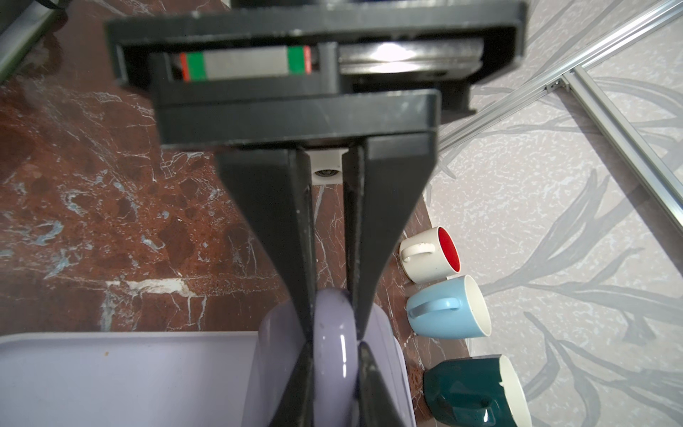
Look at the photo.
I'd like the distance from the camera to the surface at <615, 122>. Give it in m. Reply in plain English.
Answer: The camera is separated from the surface at <615, 122> by 0.467 meters.
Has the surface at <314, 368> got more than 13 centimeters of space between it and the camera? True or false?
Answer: False.
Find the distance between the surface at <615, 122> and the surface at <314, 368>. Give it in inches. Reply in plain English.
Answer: A straight line from the surface at <615, 122> to the surface at <314, 368> would be 28.0 inches long.
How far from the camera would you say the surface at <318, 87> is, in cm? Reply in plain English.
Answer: Relative to the camera, the surface at <318, 87> sits at a depth of 5.6 centimeters.
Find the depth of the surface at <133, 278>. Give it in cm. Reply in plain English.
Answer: The surface at <133, 278> sits 16.7 centimeters from the camera.
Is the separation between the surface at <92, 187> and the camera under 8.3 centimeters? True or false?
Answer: False.
